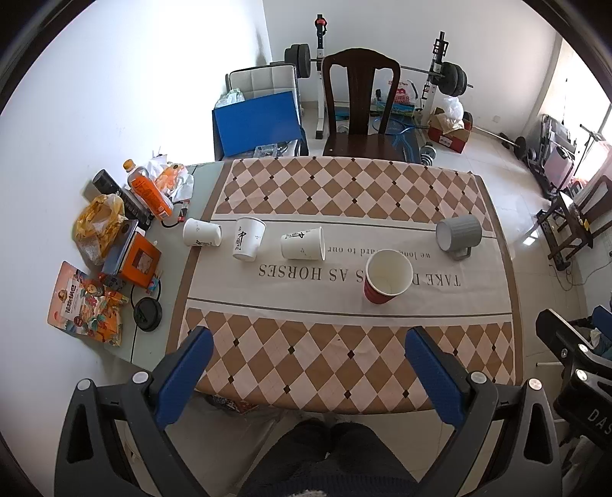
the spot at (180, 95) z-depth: 0.699 m
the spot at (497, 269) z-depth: 0.489 m
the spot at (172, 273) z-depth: 0.555 m
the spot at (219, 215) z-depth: 0.625 m
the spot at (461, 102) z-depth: 1.688 m
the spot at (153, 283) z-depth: 0.538 m
